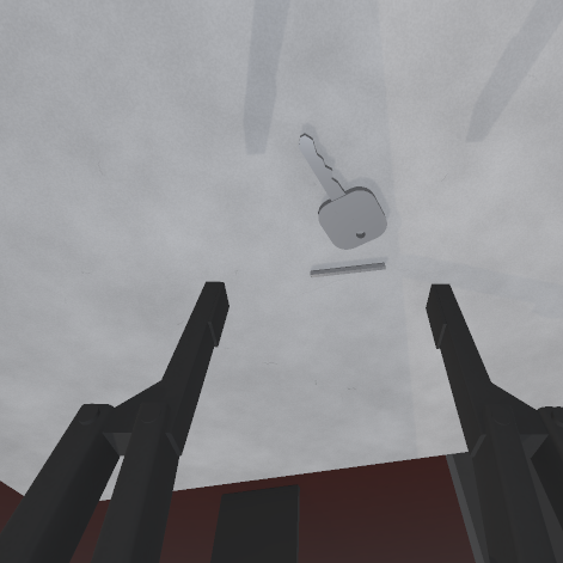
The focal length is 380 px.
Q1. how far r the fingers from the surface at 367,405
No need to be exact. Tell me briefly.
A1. The gap from the gripper tips to the surface at 367,405 is around 14 centimeters.

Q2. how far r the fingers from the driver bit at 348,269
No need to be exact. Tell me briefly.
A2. The gap from the gripper tips to the driver bit at 348,269 is around 4 centimeters.

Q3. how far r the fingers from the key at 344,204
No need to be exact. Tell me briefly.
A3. The gap from the gripper tips to the key at 344,204 is around 4 centimeters.

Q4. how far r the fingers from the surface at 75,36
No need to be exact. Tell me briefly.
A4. The gap from the gripper tips to the surface at 75,36 is around 12 centimeters.

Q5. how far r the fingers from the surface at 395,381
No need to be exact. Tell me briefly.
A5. The gap from the gripper tips to the surface at 395,381 is around 12 centimeters.

